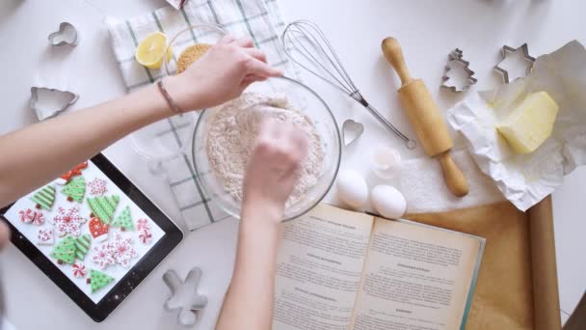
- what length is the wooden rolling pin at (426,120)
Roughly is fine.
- Approx. 10 inches
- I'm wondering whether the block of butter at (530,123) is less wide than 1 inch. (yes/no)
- No
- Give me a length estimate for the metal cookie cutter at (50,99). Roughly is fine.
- Approx. 3 inches
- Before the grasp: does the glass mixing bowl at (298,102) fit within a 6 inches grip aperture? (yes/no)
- No
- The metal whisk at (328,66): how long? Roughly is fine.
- Approx. 11 inches
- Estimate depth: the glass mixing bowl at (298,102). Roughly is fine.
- Approx. 32 inches
